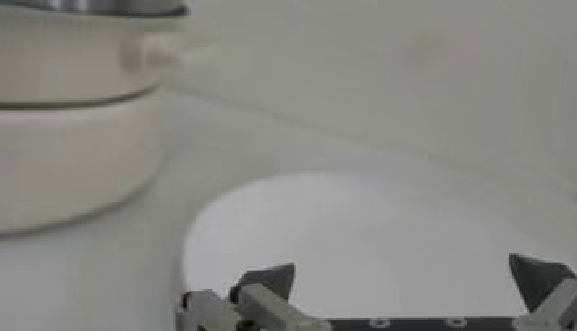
| more distant: the spot at 448,244 or the spot at 435,73 | The spot at 435,73. |
| range to the spot at 551,115 | 67.2cm. |
| dist the spot at 146,94 to the spot at 542,255 | 36.8cm. |
